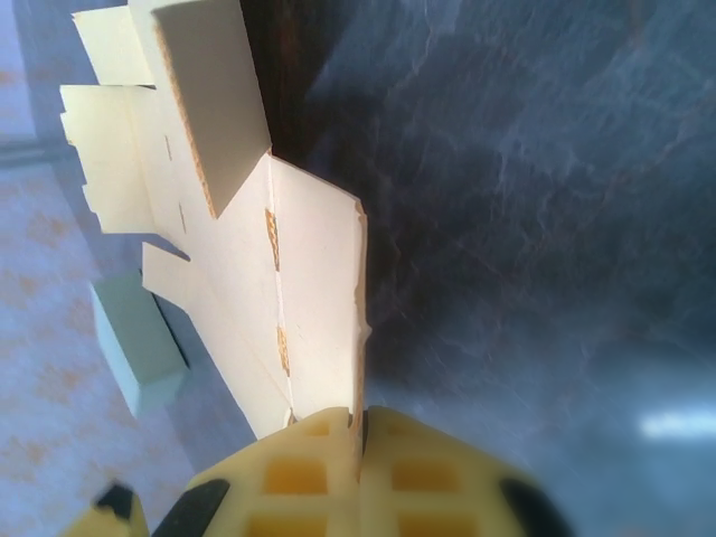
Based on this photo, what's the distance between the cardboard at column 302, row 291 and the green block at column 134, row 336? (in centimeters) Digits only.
29.4
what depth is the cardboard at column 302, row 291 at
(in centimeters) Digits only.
14.1
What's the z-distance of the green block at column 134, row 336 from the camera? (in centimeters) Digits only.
37.1
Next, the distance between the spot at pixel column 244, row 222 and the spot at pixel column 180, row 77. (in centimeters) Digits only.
8.0
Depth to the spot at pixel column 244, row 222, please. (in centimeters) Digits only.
17.4
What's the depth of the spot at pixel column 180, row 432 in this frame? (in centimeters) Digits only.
53.6
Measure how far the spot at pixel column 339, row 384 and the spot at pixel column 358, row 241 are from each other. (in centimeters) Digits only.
4.9
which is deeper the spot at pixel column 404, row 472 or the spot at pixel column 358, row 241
spot at pixel column 358, row 241
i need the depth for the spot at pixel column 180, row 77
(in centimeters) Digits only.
9.9
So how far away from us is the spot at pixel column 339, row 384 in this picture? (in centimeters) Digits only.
13.2
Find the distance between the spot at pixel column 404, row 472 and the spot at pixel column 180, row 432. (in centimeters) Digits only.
54.9
